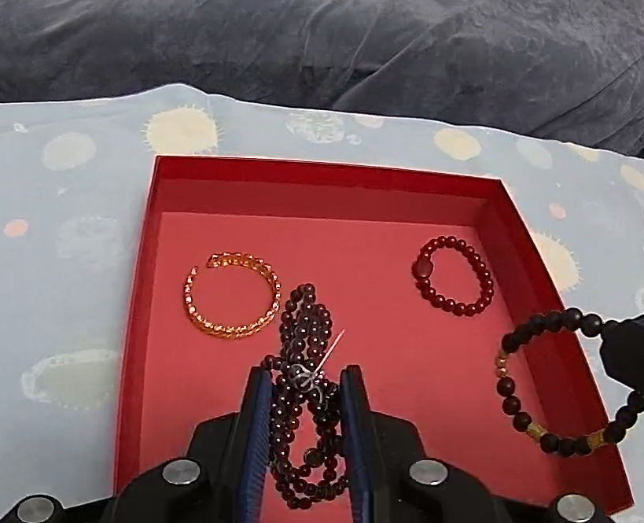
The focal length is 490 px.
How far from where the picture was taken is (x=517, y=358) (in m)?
0.29

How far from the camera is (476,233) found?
36.0 centimetres

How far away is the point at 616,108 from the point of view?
0.97m

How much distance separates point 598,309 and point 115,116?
434 millimetres

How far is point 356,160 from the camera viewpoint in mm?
399

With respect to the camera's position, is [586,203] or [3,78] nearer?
[586,203]

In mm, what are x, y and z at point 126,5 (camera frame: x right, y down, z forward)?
(-323, -427, 677)

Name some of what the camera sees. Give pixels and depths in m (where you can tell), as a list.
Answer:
- shallow red box [539, 278]: 0.287 m
- looped dark purple bead strand [307, 436]
- dark red bead bracelet [451, 278]
- orange bangle [234, 295]

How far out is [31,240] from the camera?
28.1cm

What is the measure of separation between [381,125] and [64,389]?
0.35 m

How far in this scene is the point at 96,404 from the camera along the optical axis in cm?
22.4

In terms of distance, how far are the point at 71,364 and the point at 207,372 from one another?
77mm

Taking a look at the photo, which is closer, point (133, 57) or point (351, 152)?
point (351, 152)

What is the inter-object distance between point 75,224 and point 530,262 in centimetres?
30.5

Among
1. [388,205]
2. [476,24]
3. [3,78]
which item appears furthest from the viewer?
[476,24]

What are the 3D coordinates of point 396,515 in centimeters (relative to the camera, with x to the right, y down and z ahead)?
(1.3, 4.2, 7.2)

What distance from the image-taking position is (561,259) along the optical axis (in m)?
0.37

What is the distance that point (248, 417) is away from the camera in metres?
0.10
